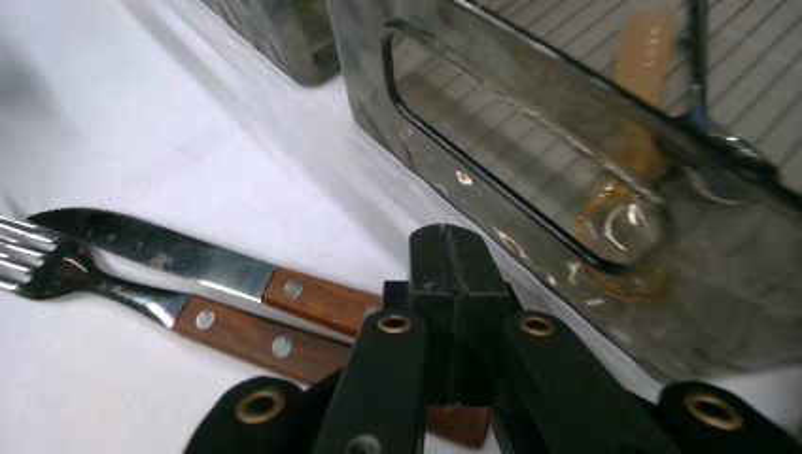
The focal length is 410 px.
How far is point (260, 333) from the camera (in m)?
0.121
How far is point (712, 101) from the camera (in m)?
0.161
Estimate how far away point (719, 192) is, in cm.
6.3
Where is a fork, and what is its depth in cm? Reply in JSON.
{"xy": [48, 265], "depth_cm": 14.5}
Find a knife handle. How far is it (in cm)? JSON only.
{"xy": [326, 303], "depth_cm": 12.3}
